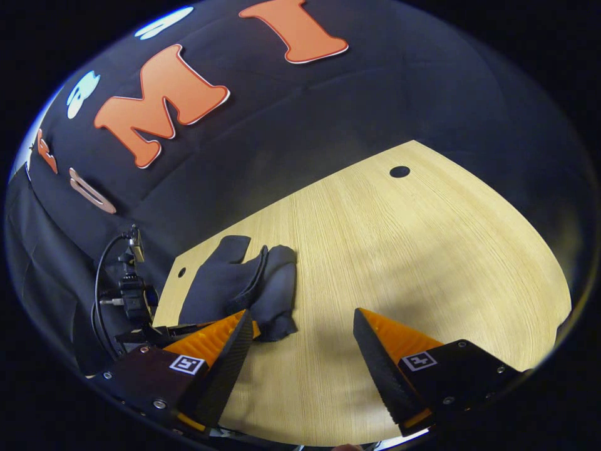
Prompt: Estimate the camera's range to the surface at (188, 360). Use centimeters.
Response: 6.1

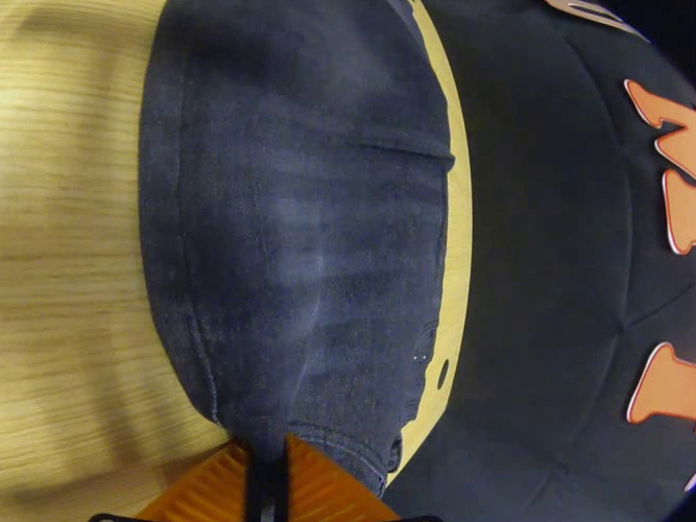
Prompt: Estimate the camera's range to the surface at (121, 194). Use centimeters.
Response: 7.9

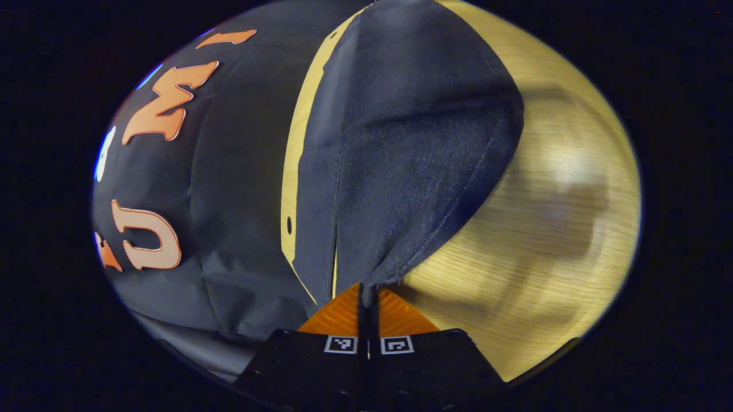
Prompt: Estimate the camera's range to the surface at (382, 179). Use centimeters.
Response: 13.1

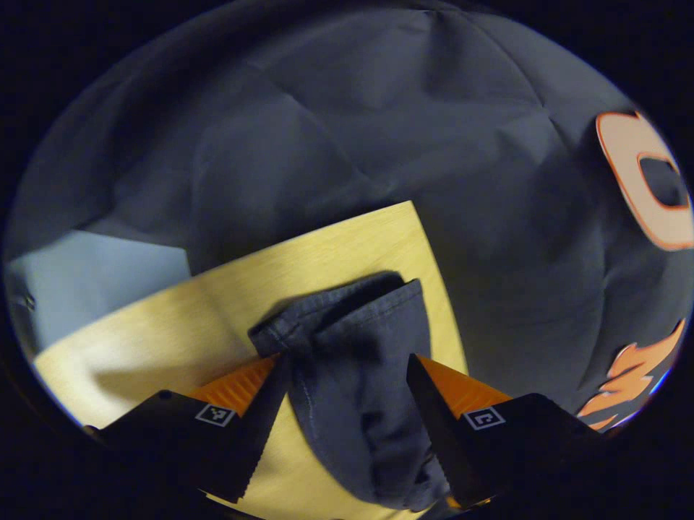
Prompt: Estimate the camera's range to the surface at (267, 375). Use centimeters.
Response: 10.3

